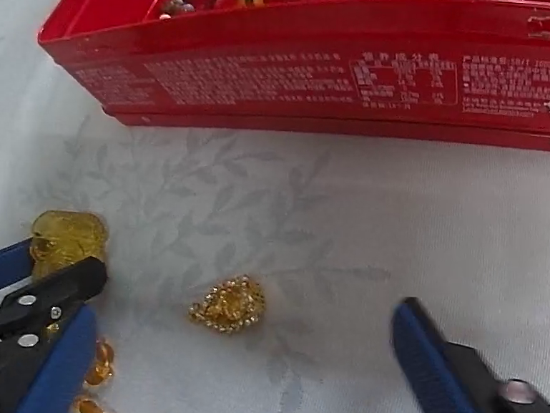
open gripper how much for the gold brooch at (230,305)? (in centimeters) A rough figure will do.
2 centimeters
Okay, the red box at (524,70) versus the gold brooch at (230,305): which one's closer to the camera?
The red box
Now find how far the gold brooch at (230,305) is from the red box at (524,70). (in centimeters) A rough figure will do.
12 centimeters
